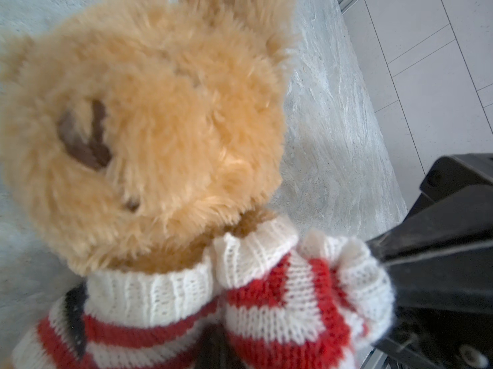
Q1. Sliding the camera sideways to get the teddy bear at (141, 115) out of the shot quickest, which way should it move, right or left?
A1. right

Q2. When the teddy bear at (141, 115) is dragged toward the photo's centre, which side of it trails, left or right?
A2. left

